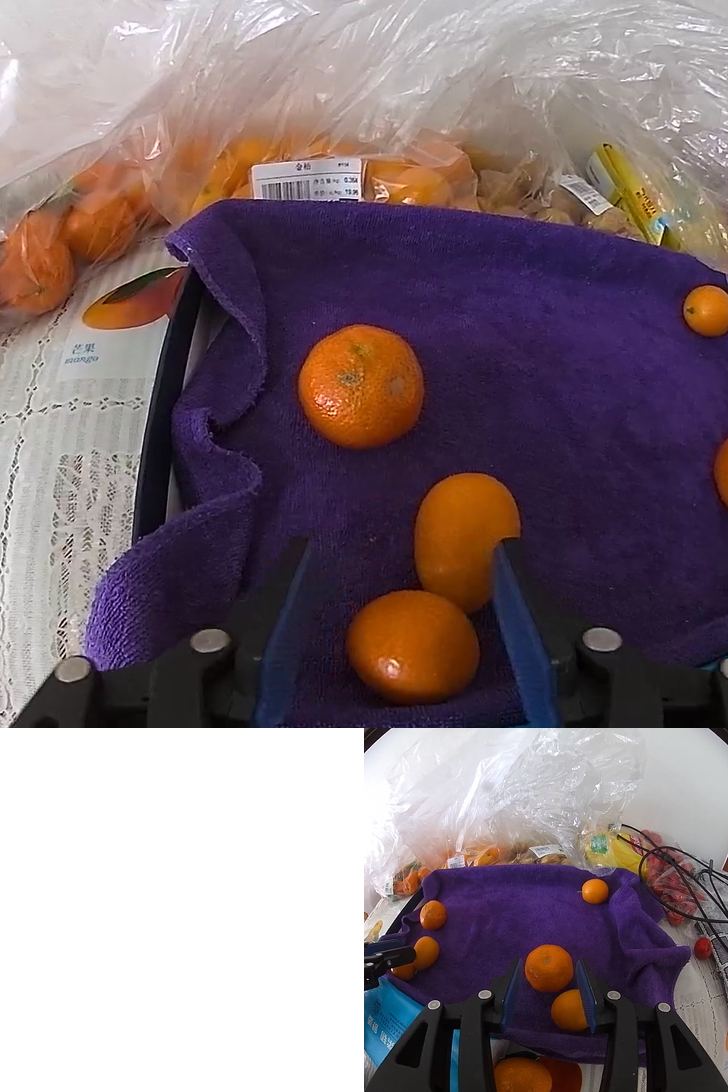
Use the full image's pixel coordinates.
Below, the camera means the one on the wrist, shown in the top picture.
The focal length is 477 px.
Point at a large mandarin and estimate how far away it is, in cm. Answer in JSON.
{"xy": [360, 387], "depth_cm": 14.8}
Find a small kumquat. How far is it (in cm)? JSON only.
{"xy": [710, 309], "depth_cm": 23.6}
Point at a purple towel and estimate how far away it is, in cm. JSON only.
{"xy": [530, 356], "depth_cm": 21.0}
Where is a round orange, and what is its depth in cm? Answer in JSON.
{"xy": [413, 647], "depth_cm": 10.6}
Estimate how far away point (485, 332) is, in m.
0.213
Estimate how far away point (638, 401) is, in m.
0.209
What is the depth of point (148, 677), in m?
0.068
